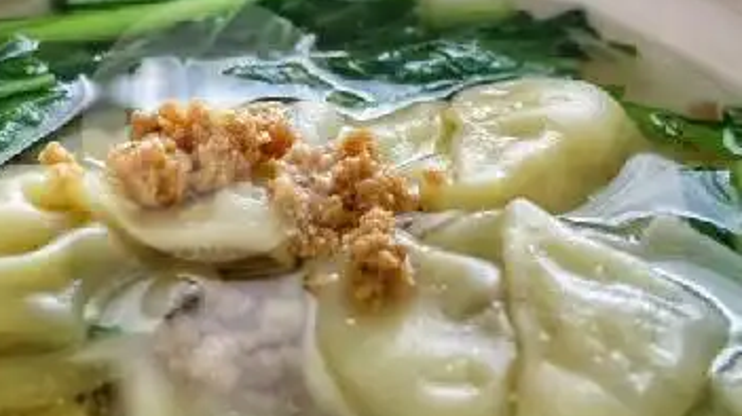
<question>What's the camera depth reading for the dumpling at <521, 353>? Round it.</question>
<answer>28 cm.</answer>
